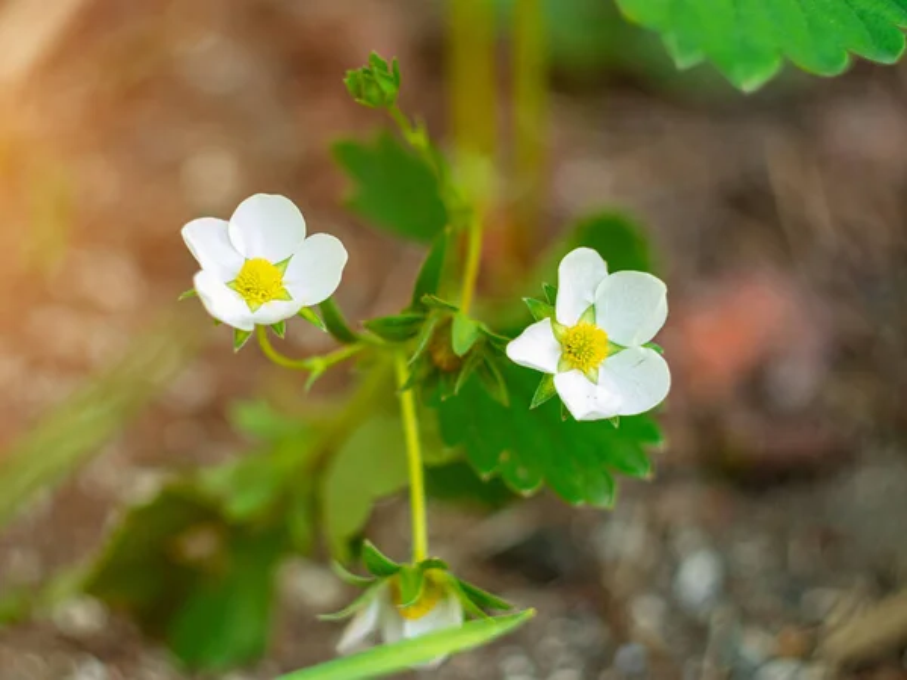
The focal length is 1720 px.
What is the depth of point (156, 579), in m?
0.255
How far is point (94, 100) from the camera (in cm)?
34.8
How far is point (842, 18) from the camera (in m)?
0.210
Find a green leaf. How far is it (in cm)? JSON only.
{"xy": [541, 440], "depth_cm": 21.4}
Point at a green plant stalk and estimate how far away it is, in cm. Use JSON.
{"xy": [413, 461], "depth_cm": 20.9}
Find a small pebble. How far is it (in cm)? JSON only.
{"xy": [699, 582], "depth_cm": 26.0}
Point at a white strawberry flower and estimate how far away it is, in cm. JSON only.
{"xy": [600, 340], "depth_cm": 19.3}
